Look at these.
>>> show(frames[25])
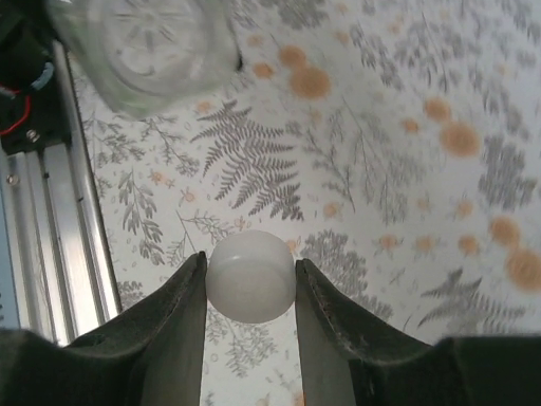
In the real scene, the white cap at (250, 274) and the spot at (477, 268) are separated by 13.1 inches, point to point.
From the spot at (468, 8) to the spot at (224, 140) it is 13.6 inches.
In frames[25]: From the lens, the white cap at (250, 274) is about 5.2 inches away.
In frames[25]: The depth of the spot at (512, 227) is 16.2 inches.
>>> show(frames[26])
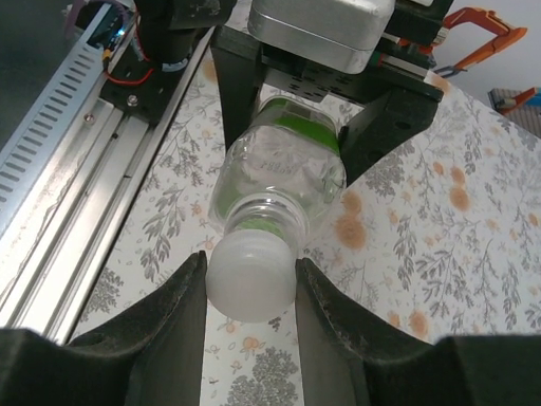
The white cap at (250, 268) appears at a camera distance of 5.4 inches.
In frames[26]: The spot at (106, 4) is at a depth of 19.9 inches.
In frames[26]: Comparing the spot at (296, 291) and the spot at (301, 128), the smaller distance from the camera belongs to the spot at (296, 291).
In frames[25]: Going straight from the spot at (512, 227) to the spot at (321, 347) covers 15.5 inches.
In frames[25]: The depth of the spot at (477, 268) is 15.6 inches.
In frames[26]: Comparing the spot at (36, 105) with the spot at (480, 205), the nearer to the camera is the spot at (36, 105).
